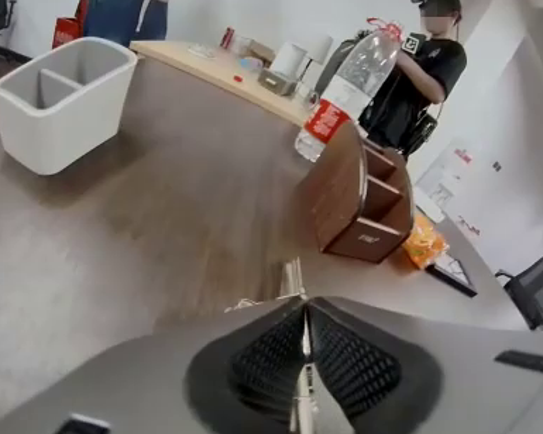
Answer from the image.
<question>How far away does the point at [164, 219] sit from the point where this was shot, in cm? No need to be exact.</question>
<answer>18 centimeters</answer>
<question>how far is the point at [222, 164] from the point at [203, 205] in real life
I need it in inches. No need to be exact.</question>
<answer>3 inches</answer>
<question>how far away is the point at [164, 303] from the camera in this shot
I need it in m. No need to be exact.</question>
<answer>0.14 meters</answer>
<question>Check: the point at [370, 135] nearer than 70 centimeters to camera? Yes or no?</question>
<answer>no</answer>
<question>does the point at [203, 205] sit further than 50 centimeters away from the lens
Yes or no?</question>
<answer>no</answer>
